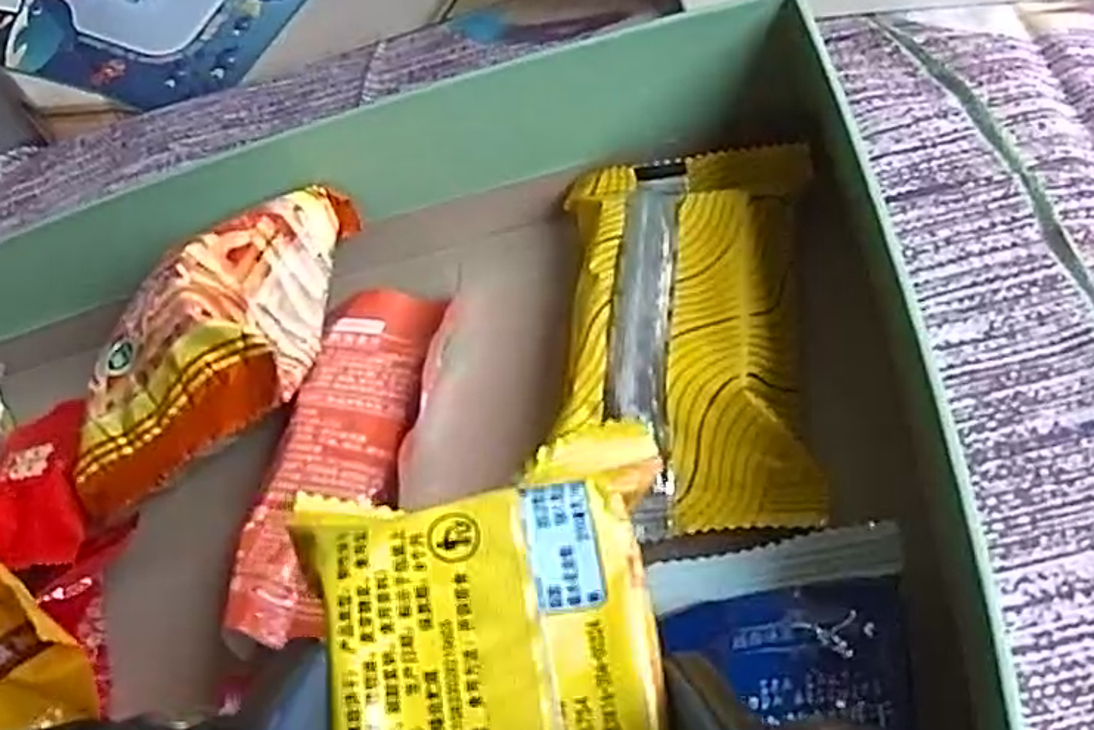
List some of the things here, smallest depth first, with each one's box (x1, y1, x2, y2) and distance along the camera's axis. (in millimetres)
- orange snack packet: [75, 186, 360, 525], 260 mm
- red snack packet: [31, 520, 133, 717], 267 mm
- orange snack packet: [223, 290, 447, 649], 284 mm

